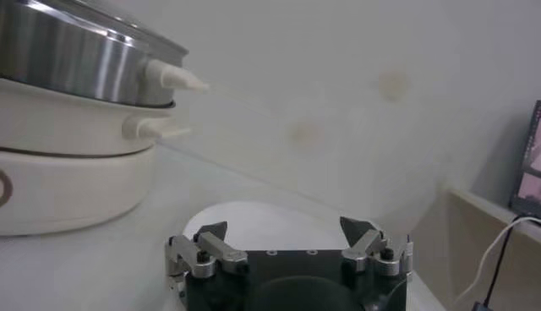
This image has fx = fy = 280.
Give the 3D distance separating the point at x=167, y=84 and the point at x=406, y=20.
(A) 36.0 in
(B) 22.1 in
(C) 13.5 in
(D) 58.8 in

B

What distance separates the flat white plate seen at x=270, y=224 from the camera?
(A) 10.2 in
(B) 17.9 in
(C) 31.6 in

B

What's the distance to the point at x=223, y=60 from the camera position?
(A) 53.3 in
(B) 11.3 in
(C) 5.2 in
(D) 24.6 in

D

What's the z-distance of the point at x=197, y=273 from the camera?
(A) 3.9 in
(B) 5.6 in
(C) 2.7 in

B

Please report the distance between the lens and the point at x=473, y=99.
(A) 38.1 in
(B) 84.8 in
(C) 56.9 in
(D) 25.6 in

D

